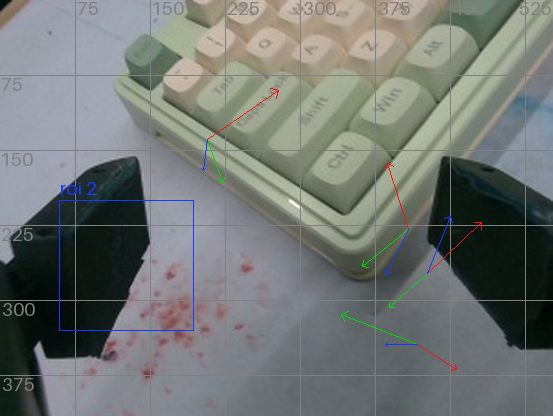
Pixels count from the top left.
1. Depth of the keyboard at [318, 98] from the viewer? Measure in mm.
131 millimeters
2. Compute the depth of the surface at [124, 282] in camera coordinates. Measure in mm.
90 millimeters
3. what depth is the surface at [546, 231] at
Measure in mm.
70 millimeters
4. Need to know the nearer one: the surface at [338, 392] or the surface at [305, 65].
The surface at [338, 392]
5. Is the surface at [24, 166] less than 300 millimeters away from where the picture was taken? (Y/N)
Y
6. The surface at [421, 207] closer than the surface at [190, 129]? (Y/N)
Y
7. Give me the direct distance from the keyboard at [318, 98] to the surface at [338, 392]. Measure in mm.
91 millimeters
